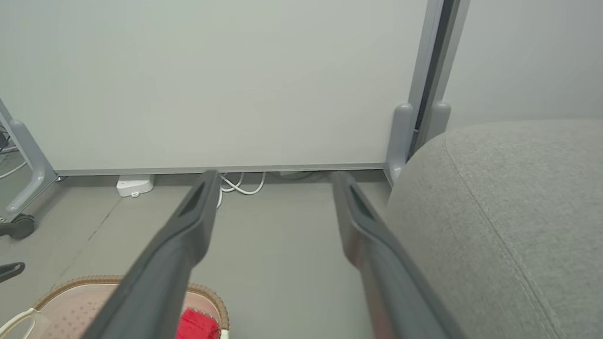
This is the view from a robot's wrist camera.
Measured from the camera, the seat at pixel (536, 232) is 0.221 m away.
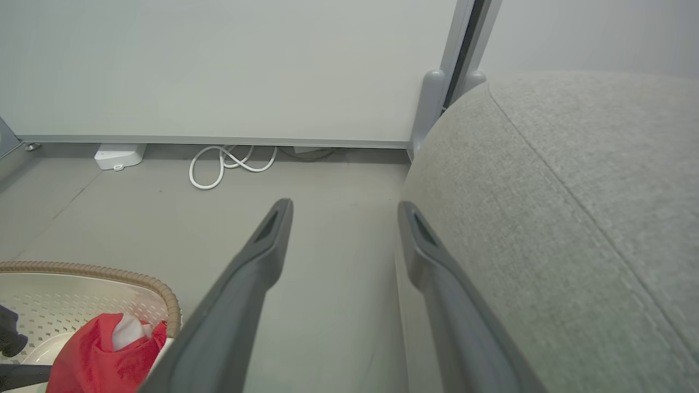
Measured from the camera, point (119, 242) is 0.478 m away.
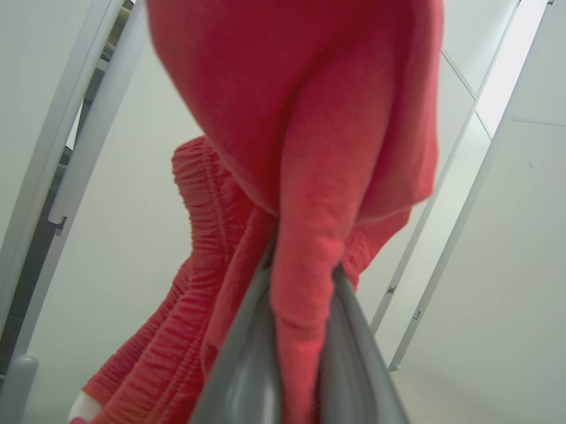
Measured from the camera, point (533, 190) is 0.800 m away.
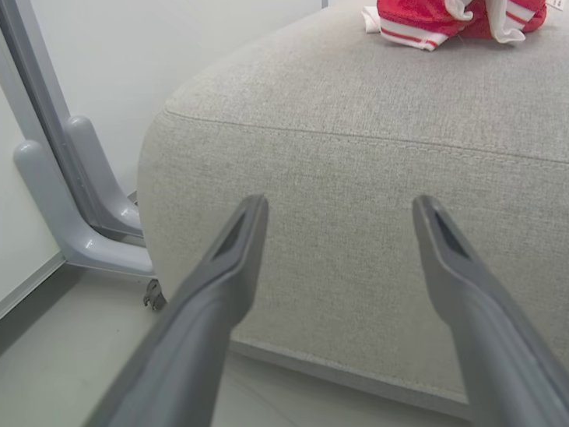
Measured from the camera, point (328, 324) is 0.320 m away.
